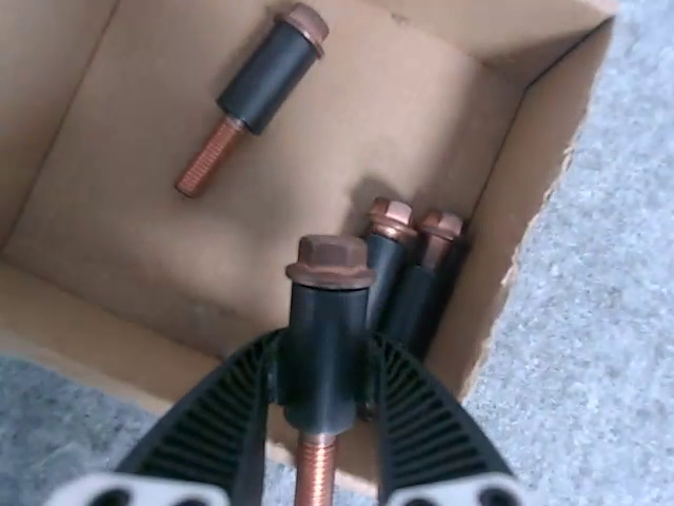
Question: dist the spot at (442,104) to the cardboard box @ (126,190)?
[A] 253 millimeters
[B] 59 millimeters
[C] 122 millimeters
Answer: C

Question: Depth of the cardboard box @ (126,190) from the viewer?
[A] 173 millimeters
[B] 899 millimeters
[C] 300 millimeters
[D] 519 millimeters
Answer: A

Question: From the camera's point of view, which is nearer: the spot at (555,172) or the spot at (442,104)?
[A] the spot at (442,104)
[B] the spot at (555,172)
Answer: B

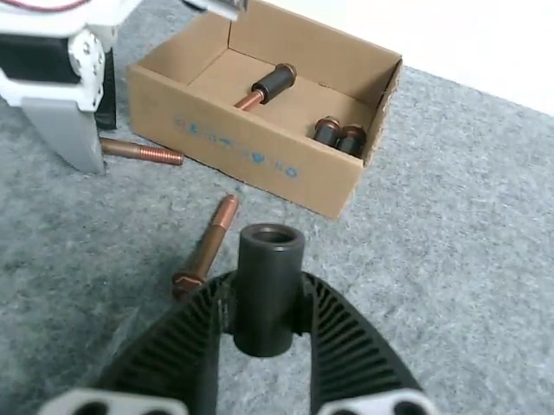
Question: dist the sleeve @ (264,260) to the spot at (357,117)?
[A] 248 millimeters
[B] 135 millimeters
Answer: A

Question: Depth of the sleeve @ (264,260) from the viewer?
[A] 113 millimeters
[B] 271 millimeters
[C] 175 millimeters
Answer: A

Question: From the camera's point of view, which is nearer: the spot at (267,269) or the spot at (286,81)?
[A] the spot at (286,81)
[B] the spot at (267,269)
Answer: B

